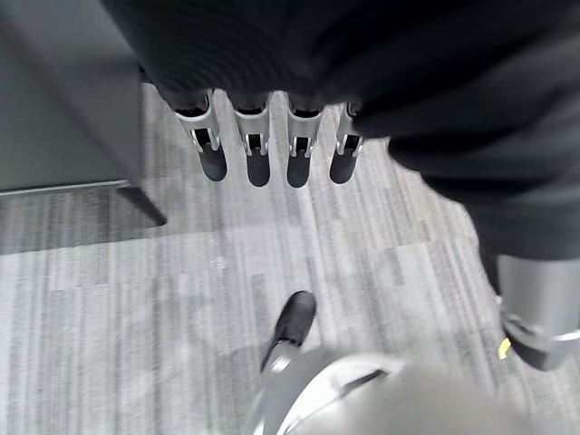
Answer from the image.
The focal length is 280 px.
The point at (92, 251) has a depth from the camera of 57.1 centimetres.
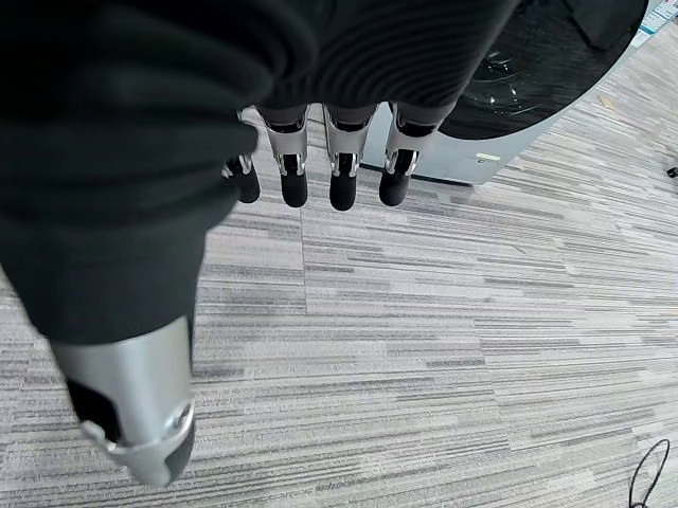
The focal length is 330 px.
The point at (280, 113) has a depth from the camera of 10.1 centimetres.
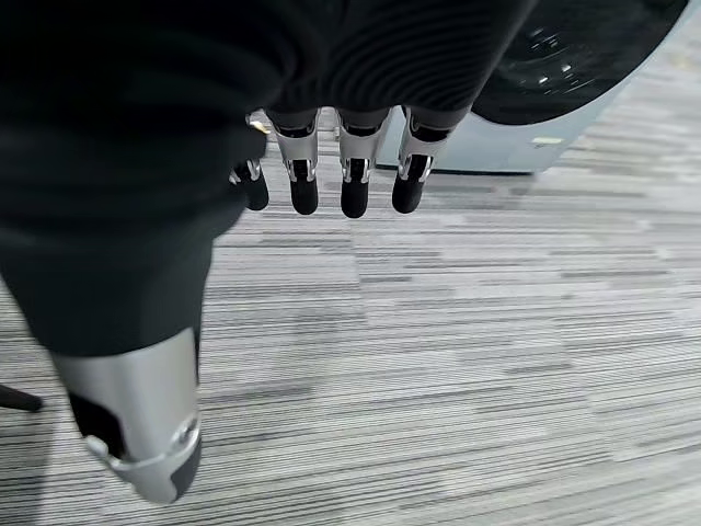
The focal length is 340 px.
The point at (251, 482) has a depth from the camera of 54.4 centimetres.
